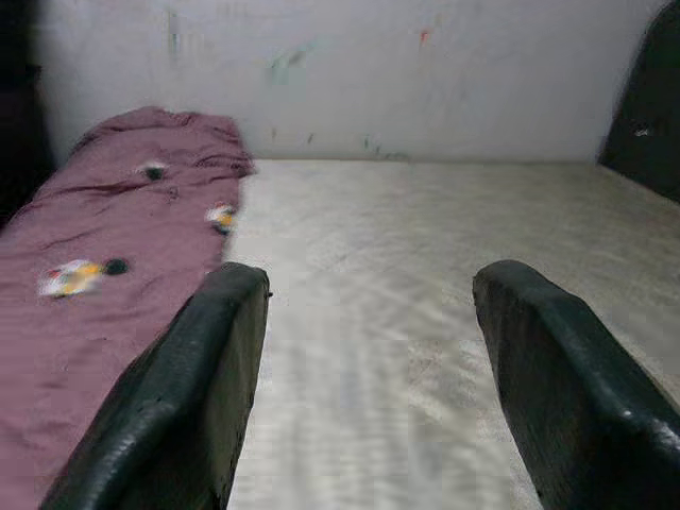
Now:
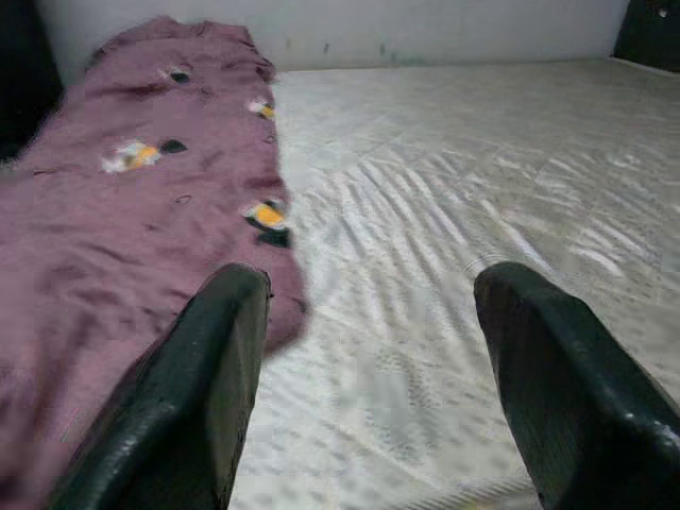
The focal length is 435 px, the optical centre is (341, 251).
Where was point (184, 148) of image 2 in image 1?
[125, 269]
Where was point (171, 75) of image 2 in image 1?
[146, 171]
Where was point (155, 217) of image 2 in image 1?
[58, 370]
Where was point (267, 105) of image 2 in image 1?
[228, 212]
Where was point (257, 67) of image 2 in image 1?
[233, 162]
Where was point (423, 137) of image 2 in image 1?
[368, 269]
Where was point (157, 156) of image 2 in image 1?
[95, 279]
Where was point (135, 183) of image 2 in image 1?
[59, 317]
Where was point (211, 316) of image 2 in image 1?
on the gripper
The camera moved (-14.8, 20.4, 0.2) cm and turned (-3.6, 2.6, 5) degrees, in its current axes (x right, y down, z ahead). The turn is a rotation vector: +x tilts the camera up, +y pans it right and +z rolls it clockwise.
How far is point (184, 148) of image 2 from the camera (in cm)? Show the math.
Match in image 1: (125, 269)
Lens distortion: small
With the camera's turn undone = (125, 269) rotated by (3.6, -2.6, -5) degrees = (102, 262)
Parallax in y = 262 - 148 = 114 px
Pixels from centre = 262 - 251 = 11 px
Depth = (focal length * move down - pixels from centre * move ahead) / parallax = (435 * 20.4 - 11 * 0.2) / 114 = (8874 - 2.2) / 114 = 8871.8 / 114 = 77.8 cm
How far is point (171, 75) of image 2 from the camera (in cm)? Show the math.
Match in image 1: (146, 171)
Lens distortion: small
With the camera's turn undone = (146, 171) rotated by (3.6, -2.6, -5) degrees = (111, 159)
Parallax in y = 159 - 75 = 84 px
Pixels from centre = 159 - 251 = -92 px
Depth = (focal length * move down - pixels from centre * move ahead) / parallax = (435 * 20.4 - (-92) * 0.2) / 84 = (8874 - (-18.4)) / 84 = 8892.4 / 84 = 105.9 cm
